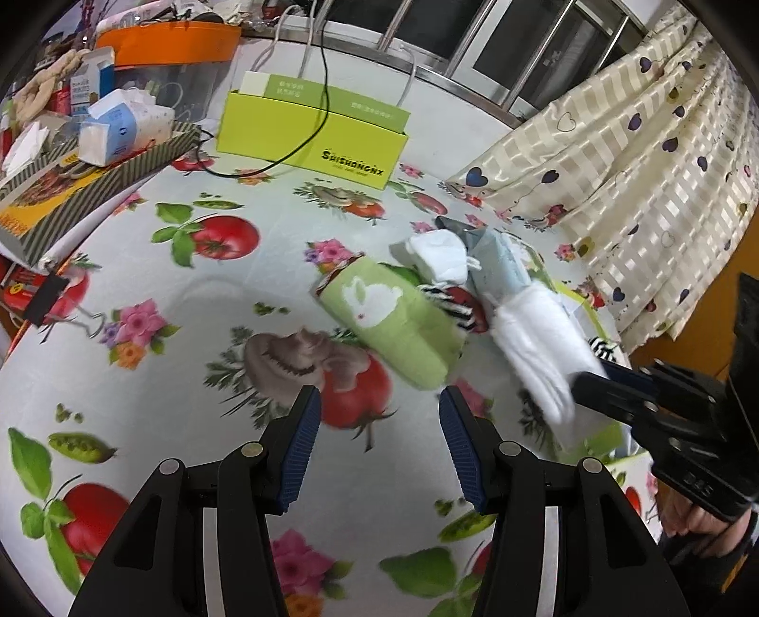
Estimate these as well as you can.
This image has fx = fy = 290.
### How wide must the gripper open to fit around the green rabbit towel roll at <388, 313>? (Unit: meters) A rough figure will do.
0.06 meters.

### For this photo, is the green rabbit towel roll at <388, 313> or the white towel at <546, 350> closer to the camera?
The white towel.

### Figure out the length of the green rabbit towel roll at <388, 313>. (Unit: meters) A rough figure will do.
0.11 meters.

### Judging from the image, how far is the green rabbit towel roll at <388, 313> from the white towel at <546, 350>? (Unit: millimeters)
109 millimeters.

